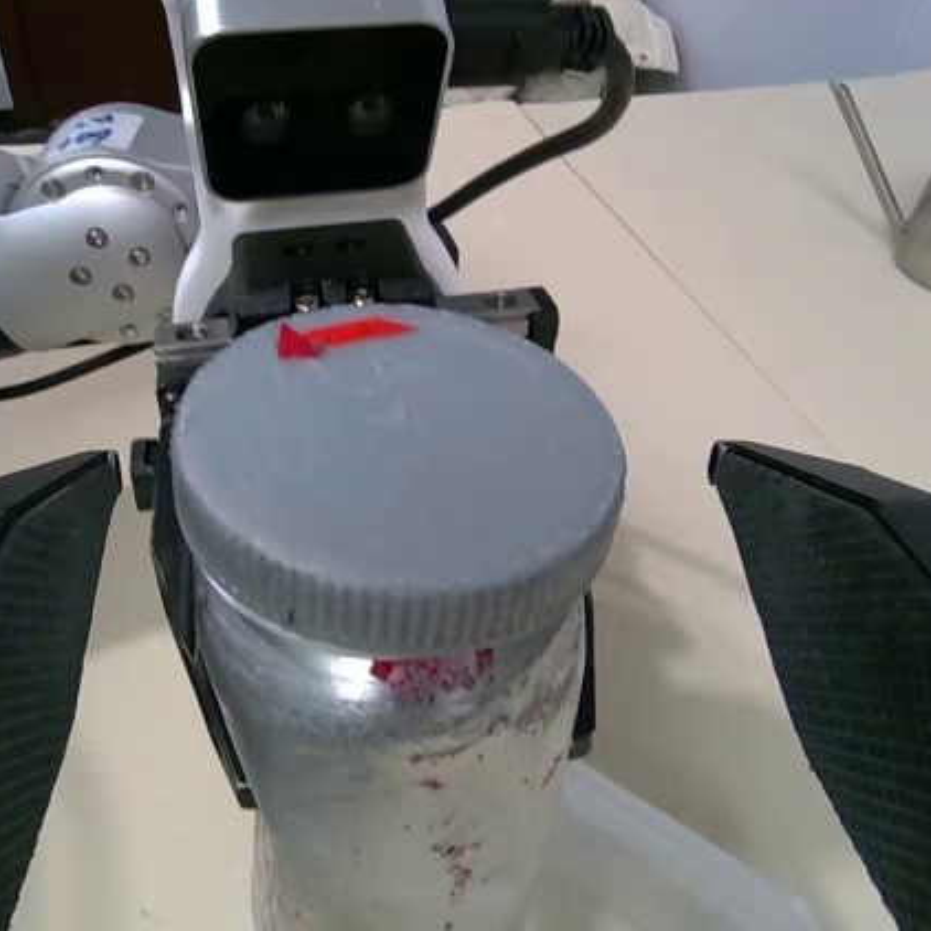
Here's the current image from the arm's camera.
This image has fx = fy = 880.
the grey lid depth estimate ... 3 inches
